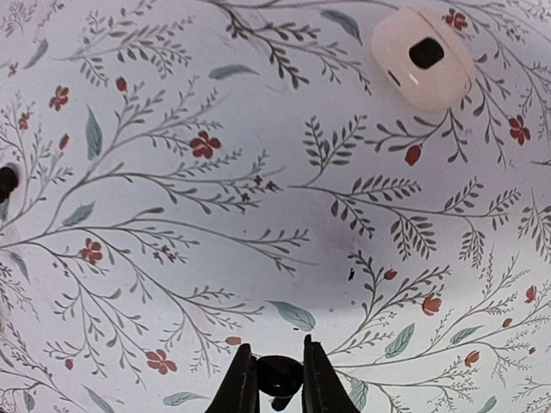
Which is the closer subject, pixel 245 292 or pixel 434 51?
pixel 434 51

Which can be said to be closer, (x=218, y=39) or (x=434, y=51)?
(x=434, y=51)

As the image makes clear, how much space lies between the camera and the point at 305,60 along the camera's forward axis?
0.435ft

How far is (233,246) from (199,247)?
17 millimetres

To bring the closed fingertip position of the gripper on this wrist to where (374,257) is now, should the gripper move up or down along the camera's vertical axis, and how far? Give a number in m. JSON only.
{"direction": "up", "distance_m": 0.027}

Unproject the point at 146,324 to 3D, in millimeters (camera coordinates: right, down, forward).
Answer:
(-71, 66, 142)

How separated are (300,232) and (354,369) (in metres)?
0.083

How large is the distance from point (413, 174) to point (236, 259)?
0.315 feet

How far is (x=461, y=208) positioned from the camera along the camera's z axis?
133 millimetres

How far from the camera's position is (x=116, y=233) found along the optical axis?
14.0 cm

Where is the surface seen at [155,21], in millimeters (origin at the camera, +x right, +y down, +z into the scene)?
(-68, -103, 134)

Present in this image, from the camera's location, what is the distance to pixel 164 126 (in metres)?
0.136

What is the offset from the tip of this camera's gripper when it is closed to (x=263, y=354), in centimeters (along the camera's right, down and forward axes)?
(-0.8, 2.6, 4.7)

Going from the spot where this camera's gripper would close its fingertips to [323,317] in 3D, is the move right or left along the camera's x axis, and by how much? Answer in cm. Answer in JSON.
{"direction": "right", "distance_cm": 2.2}

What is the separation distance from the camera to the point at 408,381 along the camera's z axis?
139 mm

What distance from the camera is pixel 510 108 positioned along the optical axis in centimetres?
12.9

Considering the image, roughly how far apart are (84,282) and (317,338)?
134mm

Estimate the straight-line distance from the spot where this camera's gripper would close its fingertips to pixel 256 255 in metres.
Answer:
0.054

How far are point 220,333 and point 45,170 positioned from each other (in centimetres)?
14.2

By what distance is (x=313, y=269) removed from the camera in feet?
0.450

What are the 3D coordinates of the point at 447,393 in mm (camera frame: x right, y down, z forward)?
(109, 120, 138)

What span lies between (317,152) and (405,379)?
13.8 centimetres

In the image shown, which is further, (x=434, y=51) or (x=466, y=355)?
(x=466, y=355)

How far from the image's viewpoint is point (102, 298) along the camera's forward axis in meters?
0.142

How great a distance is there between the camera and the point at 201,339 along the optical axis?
141mm
